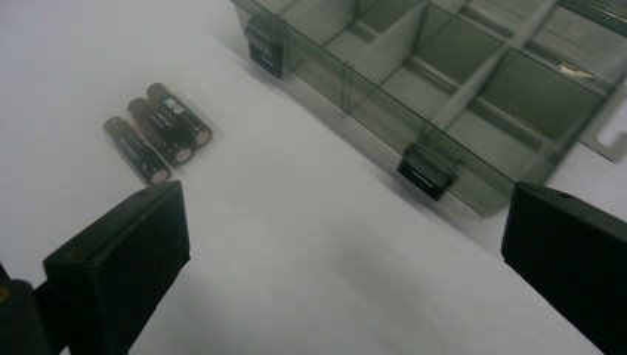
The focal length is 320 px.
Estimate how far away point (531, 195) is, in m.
0.081
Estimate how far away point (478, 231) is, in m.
0.161
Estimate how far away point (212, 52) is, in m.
0.218
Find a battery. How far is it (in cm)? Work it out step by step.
Pixel: (142, 159)
Opposite edges: (126, 160), (145, 141)
Size in pixels = √((145 - 126)² + (160 - 141)²) = 27 px
Actual size ≈ 1.4 cm
Depth = focal length × actual size / size in pixels = 320 × 1.4 / 27 = 16.6 cm
